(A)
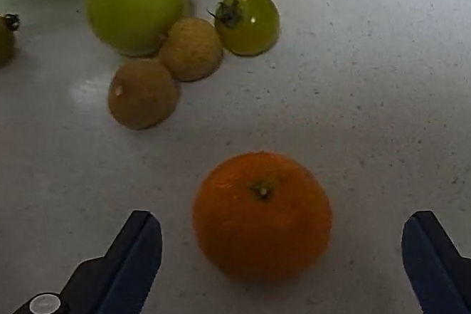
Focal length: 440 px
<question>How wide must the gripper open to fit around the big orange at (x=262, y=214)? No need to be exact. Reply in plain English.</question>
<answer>Side to side, the width of the big orange at (x=262, y=214) is about 41 millimetres.</answer>
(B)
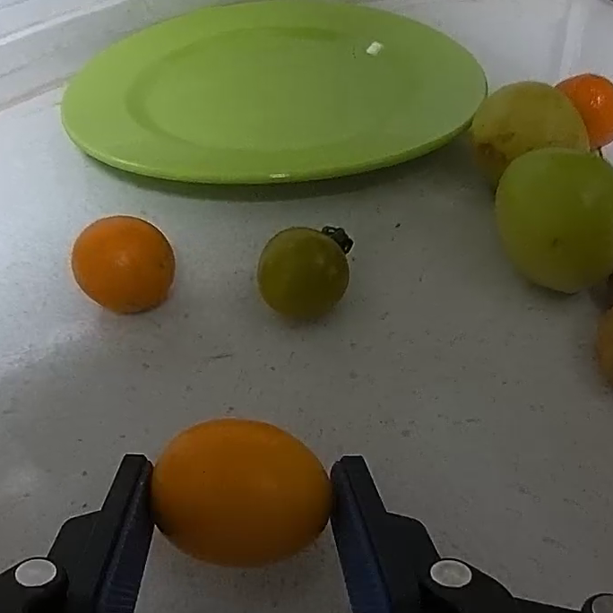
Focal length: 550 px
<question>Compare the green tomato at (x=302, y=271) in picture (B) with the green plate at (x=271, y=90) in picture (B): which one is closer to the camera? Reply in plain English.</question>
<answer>The nearer to the camera, of the green tomato at (x=302, y=271) in picture (B) and the green plate at (x=271, y=90) in picture (B), is the green tomato.</answer>
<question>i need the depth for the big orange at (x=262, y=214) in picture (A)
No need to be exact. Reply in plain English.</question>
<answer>The big orange at (x=262, y=214) in picture (A) is at a depth of 118 millimetres.</answer>
